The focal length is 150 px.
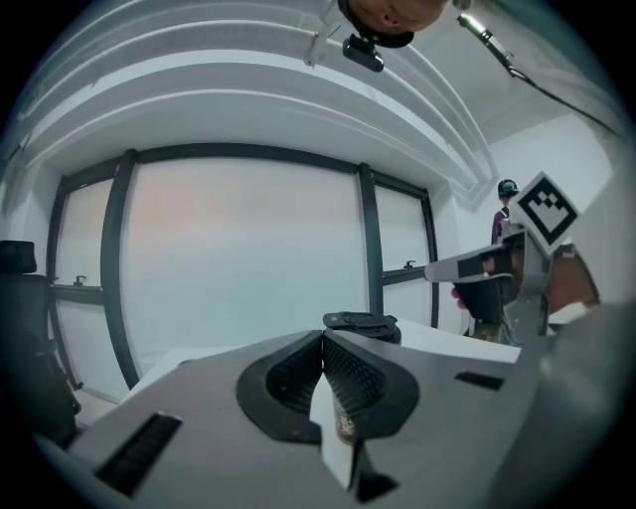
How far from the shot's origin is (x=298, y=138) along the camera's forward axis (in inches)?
30.66

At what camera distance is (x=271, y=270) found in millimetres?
814

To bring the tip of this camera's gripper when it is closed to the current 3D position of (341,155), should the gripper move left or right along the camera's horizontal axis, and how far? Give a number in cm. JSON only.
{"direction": "right", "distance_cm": 13.6}

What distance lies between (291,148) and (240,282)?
898mm

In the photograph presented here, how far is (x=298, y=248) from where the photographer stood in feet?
2.908

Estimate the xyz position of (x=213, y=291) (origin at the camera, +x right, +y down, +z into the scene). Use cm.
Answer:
(-56.9, 19.0, 68.0)

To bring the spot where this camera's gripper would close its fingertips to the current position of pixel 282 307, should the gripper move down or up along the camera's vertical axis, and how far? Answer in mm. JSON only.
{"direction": "down", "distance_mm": 244}

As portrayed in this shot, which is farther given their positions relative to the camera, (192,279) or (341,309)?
(341,309)

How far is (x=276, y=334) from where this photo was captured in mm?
790

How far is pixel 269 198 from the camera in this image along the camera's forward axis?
841 millimetres

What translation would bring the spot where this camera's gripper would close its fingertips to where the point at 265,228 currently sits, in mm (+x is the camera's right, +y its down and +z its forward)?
(-325, -211, 711)

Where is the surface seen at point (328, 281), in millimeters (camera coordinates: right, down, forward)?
(46, 166, 942)

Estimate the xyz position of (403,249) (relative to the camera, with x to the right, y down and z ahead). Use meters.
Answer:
(0.734, -0.060, 1.234)

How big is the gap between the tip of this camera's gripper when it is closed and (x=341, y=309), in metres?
0.911

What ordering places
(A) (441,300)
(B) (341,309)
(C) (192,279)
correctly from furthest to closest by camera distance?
(A) (441,300), (B) (341,309), (C) (192,279)

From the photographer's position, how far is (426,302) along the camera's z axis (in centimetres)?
133.3

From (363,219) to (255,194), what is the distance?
2.487 feet

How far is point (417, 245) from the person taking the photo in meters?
1.331

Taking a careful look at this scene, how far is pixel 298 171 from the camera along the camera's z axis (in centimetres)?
92.8

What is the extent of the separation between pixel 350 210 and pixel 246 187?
27.91 inches

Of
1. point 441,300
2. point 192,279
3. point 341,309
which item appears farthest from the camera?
point 441,300

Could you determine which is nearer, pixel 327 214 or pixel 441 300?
pixel 327 214

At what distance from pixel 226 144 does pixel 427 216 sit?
1887 millimetres

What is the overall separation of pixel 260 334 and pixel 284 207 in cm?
75.8

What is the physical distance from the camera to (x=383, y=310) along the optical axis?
1005 millimetres

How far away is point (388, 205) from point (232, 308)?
136.2cm
